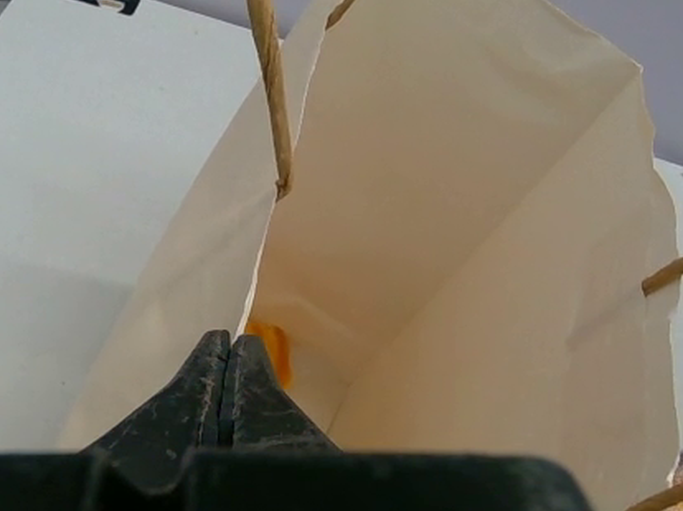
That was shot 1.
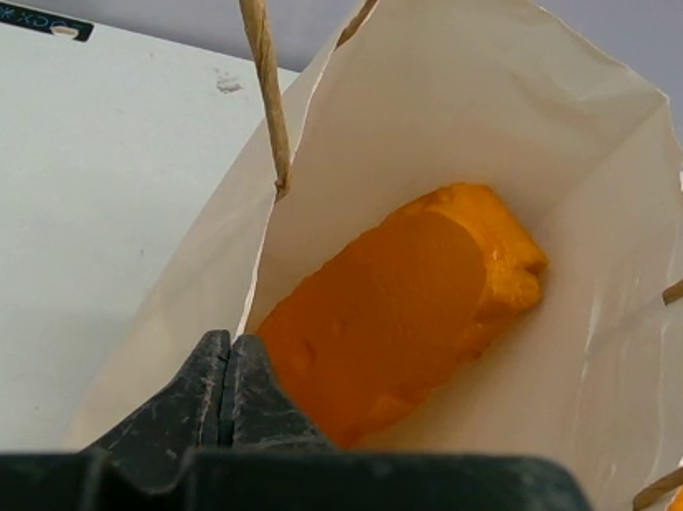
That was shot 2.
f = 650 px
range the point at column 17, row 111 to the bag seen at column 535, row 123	18.6 inches
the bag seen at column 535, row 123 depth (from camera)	11.3 inches
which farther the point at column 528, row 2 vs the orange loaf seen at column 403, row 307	The orange loaf seen at column 403, row 307
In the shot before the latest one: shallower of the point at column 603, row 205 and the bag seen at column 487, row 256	The point at column 603, row 205
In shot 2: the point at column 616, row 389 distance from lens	9.4 inches
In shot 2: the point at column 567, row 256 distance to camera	11.3 inches
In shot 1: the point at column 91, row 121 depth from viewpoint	21.8 inches
